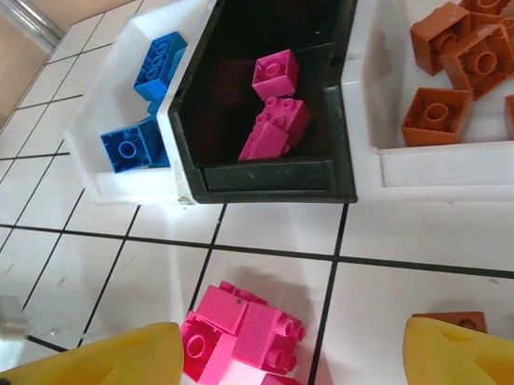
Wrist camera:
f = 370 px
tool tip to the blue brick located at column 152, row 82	0.29 m
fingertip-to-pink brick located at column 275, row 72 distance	0.25 m
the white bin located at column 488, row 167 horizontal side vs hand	Right
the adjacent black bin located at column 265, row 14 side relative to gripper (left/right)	Left
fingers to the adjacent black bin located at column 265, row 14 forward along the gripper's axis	0.28 m
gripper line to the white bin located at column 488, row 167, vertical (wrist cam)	0.01 m up
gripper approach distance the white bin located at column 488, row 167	0.09 m
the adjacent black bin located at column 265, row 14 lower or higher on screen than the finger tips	Higher
